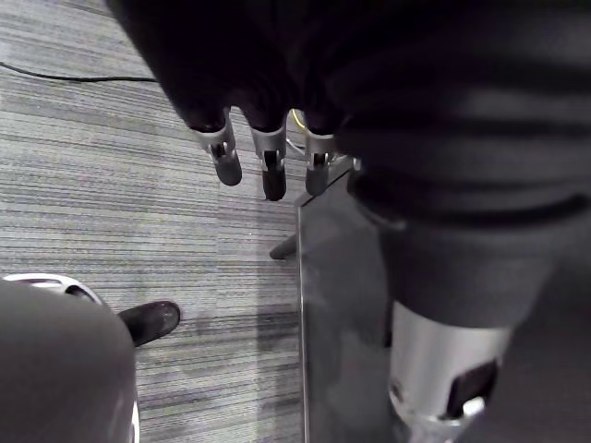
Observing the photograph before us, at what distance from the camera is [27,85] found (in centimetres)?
51.0

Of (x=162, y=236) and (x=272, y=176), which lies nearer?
(x=272, y=176)

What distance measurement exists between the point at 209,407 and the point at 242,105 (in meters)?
0.589

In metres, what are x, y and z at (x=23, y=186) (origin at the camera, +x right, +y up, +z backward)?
(-0.486, 0.077, -0.483)

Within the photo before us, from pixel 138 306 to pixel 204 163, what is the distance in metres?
0.307

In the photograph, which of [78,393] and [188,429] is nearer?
[78,393]

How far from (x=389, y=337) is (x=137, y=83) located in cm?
66.9

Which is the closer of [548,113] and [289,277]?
[548,113]

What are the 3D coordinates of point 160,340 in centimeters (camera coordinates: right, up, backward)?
(-26.4, -20.3, -52.0)

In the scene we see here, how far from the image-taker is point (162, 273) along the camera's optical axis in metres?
0.537

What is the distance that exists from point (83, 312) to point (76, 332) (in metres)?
0.016

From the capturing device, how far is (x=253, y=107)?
9.9 cm

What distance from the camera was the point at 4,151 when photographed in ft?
1.576

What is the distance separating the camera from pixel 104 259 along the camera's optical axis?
50.8 centimetres

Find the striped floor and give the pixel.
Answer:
[93, 232]

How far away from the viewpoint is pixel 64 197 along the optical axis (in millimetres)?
503

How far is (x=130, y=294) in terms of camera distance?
513mm

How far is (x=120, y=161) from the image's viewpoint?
1.788 feet
